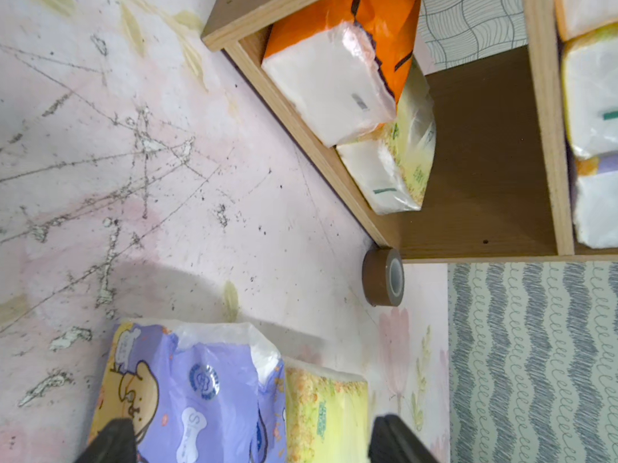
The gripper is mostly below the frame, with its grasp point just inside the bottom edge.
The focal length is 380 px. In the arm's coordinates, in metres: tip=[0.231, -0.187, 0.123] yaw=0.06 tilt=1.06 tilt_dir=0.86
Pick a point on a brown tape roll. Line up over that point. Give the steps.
Brown tape roll: at (383, 276)
Going straight down, the gripper lands at: (55, 386)
Offset right in the picture ≈ 0.307 m
Offset up in the picture ≈ 0.060 m
Picture right, in the arm's axes = (cos(yaw), sin(yaw)) = (cos(0.06), sin(0.06)) = (0.998, 0.060)
Picture up, in the arm's axes = (-sin(yaw), cos(yaw)) = (-0.060, 0.998)
Move = offset right · picture right + offset up · picture up = 0.307 · (0.998, 0.060) + 0.060 · (-0.060, 0.998) = (0.303, 0.078) m
Goal = tip + move = (0.231, -0.187) + (0.303, 0.078) = (0.534, -0.109) m
Distance to move = √(0.303² + 0.078²) = 0.313 m
Lined up before the move (within 0.02 m)? 0.313 ≥ 0.02, so no
